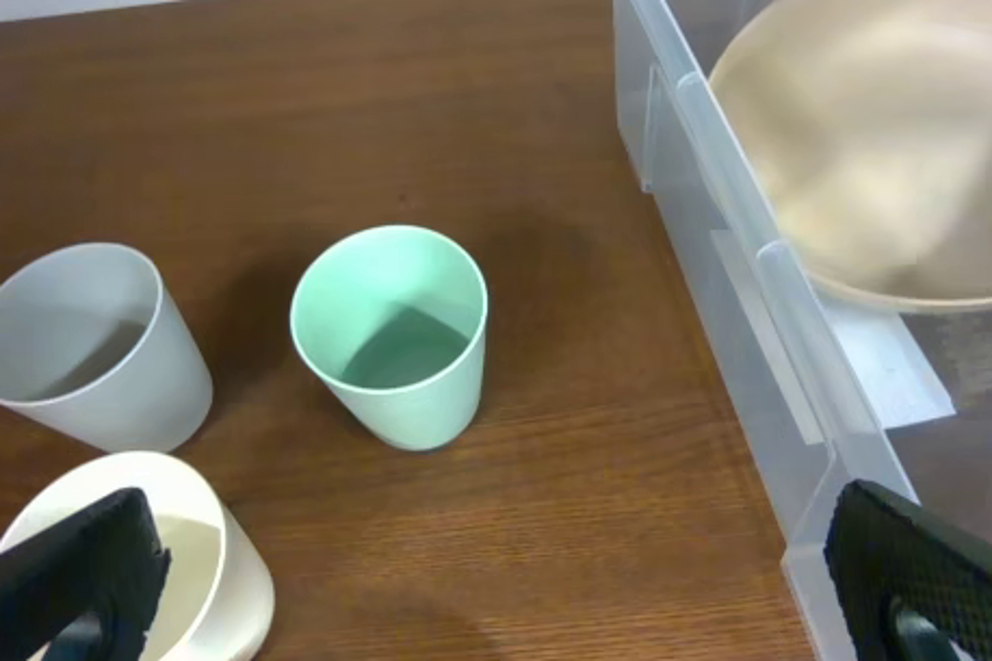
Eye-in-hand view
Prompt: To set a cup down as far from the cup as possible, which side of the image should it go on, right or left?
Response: right

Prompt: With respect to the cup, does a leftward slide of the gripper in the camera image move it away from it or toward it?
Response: toward it

